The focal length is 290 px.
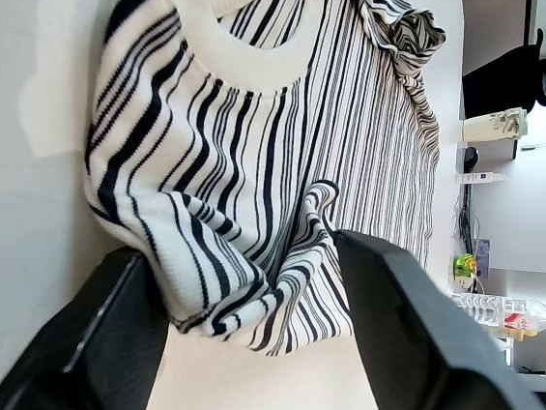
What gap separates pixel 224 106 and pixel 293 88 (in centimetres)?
5.4

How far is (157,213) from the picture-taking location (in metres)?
0.07

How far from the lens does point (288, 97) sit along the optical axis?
14.8 cm

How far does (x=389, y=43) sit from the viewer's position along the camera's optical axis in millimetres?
259

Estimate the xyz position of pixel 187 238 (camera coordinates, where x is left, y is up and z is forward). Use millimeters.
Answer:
(22, -9, 76)

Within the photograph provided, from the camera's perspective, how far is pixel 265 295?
9.3 centimetres

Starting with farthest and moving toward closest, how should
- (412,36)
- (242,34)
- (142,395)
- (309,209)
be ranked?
1. (412,36)
2. (309,209)
3. (242,34)
4. (142,395)

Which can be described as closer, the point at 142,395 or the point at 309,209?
the point at 142,395

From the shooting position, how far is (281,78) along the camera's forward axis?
0.14 meters

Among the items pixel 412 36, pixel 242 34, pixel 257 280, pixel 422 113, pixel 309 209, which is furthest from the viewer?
pixel 422 113

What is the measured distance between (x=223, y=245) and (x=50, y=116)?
0.05 m

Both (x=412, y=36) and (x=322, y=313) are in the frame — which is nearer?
(x=322, y=313)

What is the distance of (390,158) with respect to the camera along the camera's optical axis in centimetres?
29.1

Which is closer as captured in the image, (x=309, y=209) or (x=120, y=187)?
(x=120, y=187)

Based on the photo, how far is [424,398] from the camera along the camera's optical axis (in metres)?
0.06

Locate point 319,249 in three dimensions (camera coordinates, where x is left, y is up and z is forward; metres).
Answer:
(-0.021, -0.021, 0.134)

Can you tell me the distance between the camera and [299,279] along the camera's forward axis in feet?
0.39

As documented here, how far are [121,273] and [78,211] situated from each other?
0.02m

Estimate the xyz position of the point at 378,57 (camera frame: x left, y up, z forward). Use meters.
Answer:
(-0.087, 0.122, 0.255)

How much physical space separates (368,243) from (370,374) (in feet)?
0.11

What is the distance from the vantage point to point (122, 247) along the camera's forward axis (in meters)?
0.07

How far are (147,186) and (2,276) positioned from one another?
38 mm
